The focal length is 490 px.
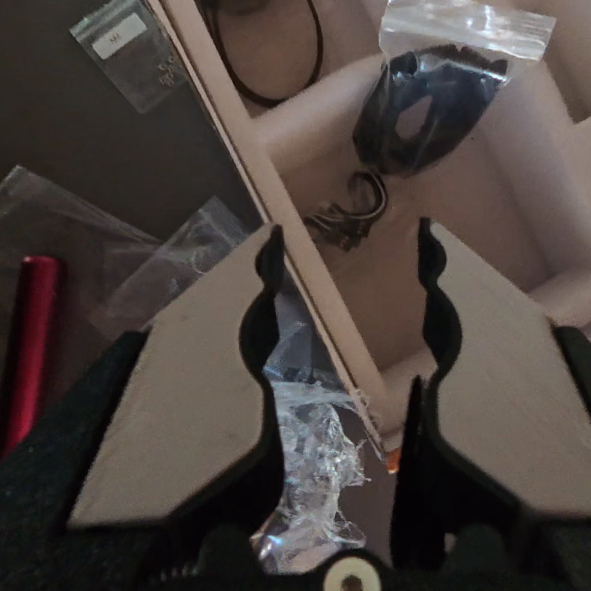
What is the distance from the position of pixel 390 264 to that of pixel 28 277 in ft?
0.608

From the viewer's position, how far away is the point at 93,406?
8.3 centimetres

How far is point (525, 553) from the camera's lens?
0.063m

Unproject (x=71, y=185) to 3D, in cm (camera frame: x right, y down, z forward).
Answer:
(-11.8, -6.1, 28.2)

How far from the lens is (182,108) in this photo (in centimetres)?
27.8

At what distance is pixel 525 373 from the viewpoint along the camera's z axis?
0.079m

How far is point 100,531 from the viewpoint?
6.6 cm

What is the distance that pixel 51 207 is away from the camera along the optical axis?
28.2 centimetres

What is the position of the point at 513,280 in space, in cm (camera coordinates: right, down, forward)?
(12.3, -0.8, 25.6)

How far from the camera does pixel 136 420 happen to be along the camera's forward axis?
8.0cm

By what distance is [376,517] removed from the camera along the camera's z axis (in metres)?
0.271

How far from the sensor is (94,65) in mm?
281

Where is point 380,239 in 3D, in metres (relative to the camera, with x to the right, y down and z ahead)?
(0.049, -0.032, 0.264)

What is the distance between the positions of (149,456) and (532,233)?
235mm
